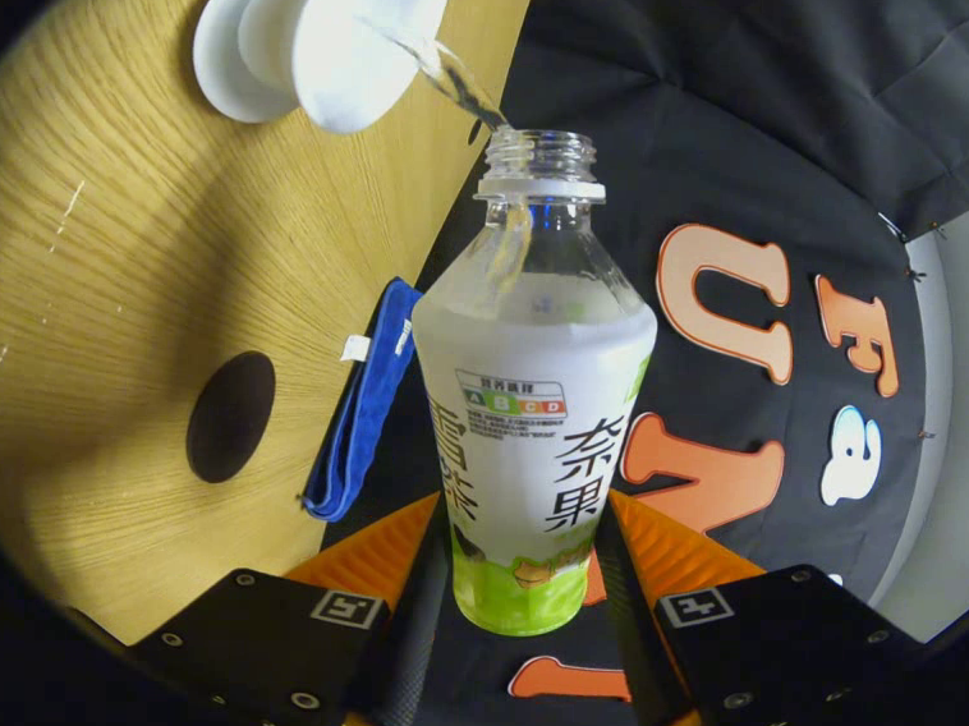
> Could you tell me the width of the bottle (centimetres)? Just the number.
4.9
